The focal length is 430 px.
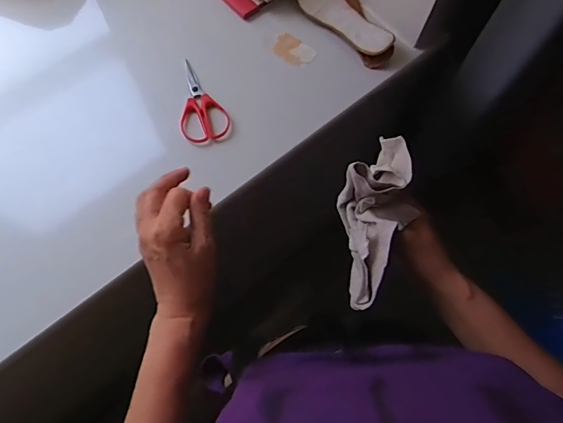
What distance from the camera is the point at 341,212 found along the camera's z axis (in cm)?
50.3

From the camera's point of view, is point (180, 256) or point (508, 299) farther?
point (508, 299)

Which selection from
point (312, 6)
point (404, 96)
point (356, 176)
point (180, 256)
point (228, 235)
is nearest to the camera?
point (180, 256)

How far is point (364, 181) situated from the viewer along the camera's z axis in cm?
44.9

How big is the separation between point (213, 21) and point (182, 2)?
0.10 meters

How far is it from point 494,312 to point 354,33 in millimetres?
497

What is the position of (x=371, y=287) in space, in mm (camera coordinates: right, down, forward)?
(99, 83, 468)

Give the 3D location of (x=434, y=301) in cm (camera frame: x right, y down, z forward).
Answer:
(17.3, 10.2, 48.3)

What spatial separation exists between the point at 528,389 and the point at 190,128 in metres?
0.55

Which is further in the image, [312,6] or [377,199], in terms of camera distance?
[312,6]

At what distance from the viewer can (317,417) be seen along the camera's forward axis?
296mm

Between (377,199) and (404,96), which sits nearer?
(377,199)

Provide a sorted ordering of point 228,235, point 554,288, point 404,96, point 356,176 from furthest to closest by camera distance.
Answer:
point 554,288, point 404,96, point 228,235, point 356,176

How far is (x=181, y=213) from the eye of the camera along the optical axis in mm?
390

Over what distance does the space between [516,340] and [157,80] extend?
1.32 meters

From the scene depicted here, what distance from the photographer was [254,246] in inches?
26.46

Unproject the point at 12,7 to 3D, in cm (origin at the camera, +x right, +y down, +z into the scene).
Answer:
(-57.2, -43.2, 90.8)

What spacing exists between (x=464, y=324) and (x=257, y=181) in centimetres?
36.3

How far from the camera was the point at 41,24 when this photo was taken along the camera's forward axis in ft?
3.15

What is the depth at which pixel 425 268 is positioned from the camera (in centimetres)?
47.4

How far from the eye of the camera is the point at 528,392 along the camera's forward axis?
1.034 feet

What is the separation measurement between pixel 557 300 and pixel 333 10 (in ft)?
2.76

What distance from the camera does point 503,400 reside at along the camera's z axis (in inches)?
11.76
